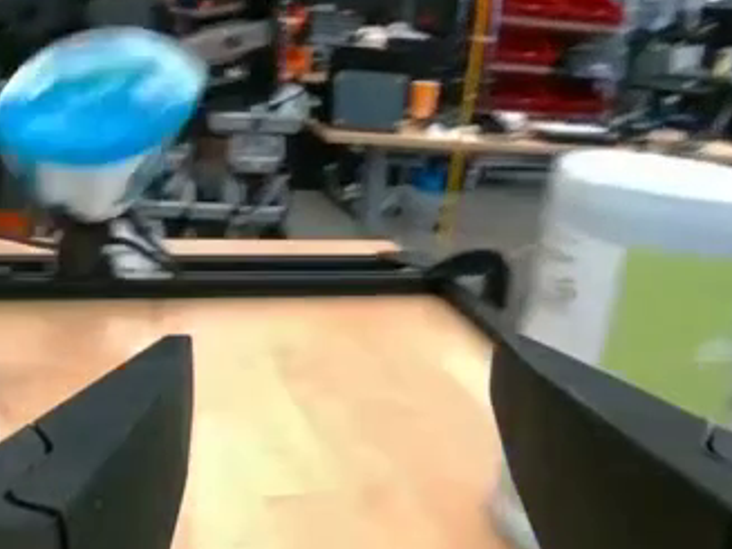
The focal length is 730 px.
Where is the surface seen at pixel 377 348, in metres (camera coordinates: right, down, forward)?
(0.007, 0.064, 0.644)

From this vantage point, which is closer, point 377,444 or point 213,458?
point 213,458

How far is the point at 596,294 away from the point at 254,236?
6.779ft

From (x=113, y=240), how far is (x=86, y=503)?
678 mm

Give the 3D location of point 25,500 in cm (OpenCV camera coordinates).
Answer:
(-2.8, 1.9, 5.7)

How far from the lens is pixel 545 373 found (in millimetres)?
94

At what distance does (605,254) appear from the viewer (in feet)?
1.154

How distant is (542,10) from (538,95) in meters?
0.604

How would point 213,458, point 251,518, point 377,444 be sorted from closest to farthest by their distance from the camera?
point 251,518
point 213,458
point 377,444

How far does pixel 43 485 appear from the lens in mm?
60

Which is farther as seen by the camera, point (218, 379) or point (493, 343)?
point (493, 343)

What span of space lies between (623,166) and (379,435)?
9.67 inches

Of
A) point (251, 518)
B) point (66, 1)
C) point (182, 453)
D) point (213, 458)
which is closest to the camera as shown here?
point (182, 453)

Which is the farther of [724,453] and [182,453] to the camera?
[182,453]

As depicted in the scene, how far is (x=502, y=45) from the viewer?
4.714 metres

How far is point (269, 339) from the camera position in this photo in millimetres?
635

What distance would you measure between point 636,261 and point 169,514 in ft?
0.974

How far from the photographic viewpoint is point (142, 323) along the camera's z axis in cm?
62.9

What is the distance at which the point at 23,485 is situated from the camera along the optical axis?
0.060 meters

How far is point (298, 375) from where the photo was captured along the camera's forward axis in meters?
0.579

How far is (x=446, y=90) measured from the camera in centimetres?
277.6

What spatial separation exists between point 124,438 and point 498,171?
478.2 centimetres

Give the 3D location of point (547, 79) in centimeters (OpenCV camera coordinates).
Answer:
(109.9, -120.5, 457.7)
